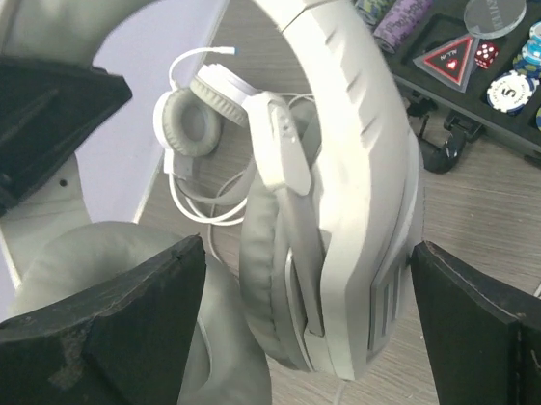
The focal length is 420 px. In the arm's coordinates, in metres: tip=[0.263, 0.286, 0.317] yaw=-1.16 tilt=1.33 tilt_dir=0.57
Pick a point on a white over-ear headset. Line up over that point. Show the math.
White over-ear headset: pixel (333, 223)
Spot straight below the gripper: (306, 250)
Offset right in the image ≈ 0.023 m
Offset up in the image ≈ 0.000 m
Image right, in the arm's axes = (cos(yaw), sin(yaw)) = (cos(-1.16), sin(-1.16)) = (0.399, -0.917)
Image up, in the arm's axes = (-sin(yaw), cos(yaw)) = (0.917, 0.399)
Move = offset right × image right + offset up × image up = 0.023 × (0.399, -0.917) + 0.000 × (0.917, 0.399) = (0.009, -0.021) m
Goal = tip + move = (0.263, 0.286) + (0.009, -0.021) = (0.272, 0.265) m
Length of the move = √(0.009² + (-0.021)²) = 0.023 m
Lined up before the move (within 0.02 m)? 0.023 ≥ 0.02, so no
